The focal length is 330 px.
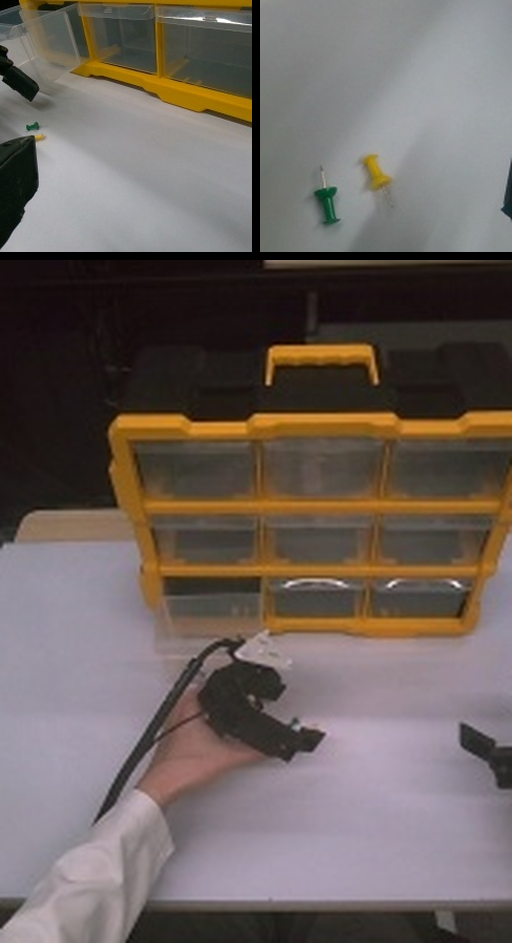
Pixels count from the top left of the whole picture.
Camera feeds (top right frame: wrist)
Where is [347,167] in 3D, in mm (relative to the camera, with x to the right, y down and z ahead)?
(-16, 18, 137)

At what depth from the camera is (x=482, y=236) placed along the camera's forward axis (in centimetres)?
13.8

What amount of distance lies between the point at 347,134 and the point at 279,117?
0.101ft

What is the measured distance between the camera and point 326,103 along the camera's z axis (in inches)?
5.87

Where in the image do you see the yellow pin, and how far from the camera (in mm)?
[377,175], 134 mm

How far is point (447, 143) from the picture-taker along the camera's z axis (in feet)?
0.510

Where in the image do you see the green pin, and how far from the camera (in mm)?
[327, 202], 123 mm

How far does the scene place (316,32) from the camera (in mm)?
167

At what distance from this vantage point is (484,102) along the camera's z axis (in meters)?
0.173

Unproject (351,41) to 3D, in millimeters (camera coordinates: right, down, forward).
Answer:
(-18, -43, 170)

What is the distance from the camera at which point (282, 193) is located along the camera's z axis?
0.125 metres

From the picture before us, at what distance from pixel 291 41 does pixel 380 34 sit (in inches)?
1.86

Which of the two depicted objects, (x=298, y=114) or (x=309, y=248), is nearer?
(x=309, y=248)

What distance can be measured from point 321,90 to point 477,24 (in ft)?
0.340

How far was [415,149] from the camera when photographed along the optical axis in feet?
0.491

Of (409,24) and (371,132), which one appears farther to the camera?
(409,24)

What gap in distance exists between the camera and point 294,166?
131 mm

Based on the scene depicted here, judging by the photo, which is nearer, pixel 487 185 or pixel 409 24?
pixel 487 185

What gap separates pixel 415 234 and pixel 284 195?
54 mm
